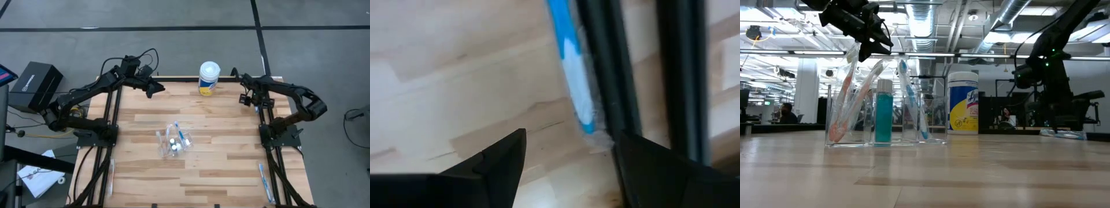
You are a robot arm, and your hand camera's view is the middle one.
Figure out the distance from the fingertips to the blue toothbrush at pixel 569,64. Use cm.
roughly 4.3 cm
